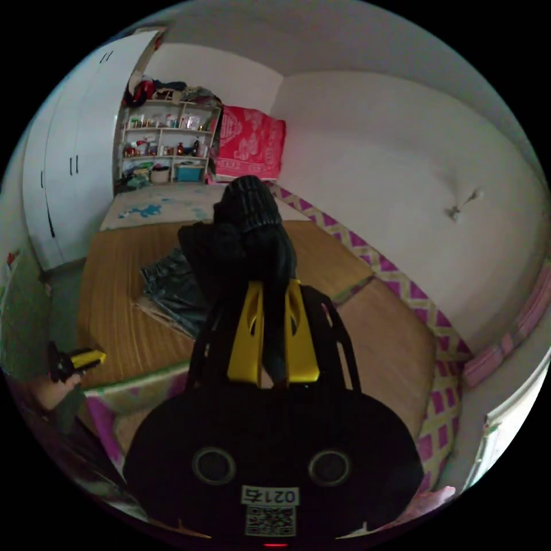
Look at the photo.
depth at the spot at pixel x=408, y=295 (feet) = 4.4
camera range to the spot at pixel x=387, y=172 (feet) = 3.9
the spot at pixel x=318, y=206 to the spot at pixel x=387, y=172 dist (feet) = 3.0
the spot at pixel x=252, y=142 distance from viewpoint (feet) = 5.6
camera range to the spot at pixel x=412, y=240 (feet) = 4.1
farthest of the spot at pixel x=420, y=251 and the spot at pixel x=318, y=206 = spot at pixel x=318, y=206
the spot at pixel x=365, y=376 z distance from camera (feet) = 2.1
